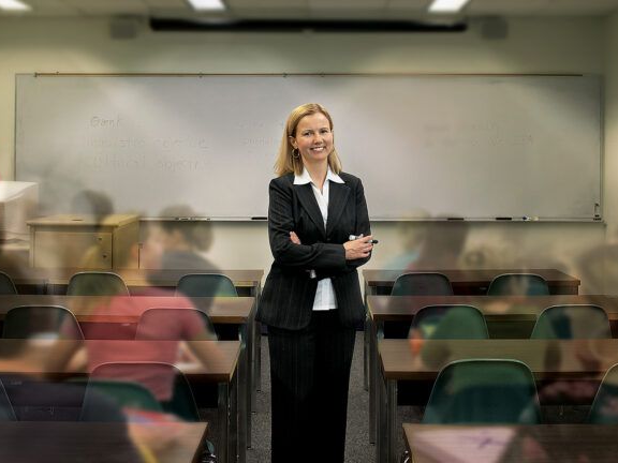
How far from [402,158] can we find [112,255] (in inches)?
98.1

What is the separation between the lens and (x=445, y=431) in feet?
4.82

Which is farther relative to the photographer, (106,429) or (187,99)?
(187,99)

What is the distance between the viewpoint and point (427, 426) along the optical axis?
4.97ft

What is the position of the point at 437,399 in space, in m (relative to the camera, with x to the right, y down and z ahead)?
(0.35, 0.46, 1.83)

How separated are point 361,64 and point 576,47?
1829 millimetres

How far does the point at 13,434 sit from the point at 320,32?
474 centimetres

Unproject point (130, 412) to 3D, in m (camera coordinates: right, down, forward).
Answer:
(-0.43, 0.44, 1.64)

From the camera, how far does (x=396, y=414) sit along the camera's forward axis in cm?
217

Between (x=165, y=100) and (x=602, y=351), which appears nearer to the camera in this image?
(x=602, y=351)

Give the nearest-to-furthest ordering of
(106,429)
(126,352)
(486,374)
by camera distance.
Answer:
(106,429), (486,374), (126,352)

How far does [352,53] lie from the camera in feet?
18.5

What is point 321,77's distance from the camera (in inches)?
222

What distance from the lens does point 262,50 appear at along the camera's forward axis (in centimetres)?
565

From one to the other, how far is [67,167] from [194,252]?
4.20 feet

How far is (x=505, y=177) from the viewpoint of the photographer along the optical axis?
5.71 meters

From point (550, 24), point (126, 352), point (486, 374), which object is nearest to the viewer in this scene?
point (486, 374)

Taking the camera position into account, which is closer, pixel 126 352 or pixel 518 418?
pixel 518 418

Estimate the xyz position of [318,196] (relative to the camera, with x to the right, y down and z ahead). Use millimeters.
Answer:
(30, -112, 2170)

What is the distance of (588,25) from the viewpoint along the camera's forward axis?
18.5 ft

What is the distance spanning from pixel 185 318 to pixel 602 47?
15.3ft

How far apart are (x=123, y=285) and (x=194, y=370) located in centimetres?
153

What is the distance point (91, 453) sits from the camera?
133cm
